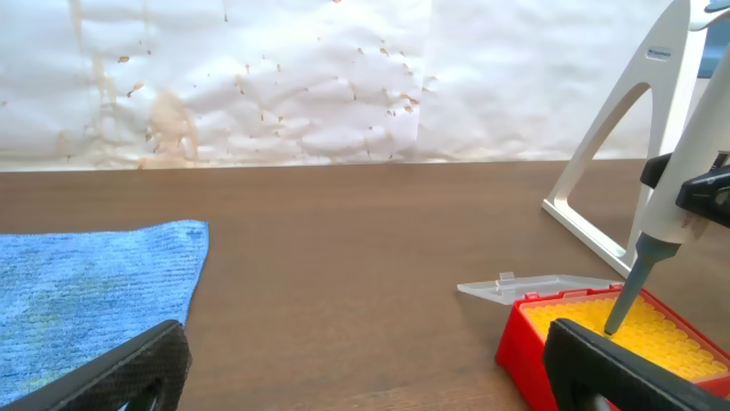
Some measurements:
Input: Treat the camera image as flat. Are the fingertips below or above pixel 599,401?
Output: above
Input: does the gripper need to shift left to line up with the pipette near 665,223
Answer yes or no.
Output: no
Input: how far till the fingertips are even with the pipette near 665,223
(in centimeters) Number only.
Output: 12.7
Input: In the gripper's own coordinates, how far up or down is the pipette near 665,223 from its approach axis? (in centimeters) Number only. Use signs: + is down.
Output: 2.9
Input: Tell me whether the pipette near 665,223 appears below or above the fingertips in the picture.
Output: above
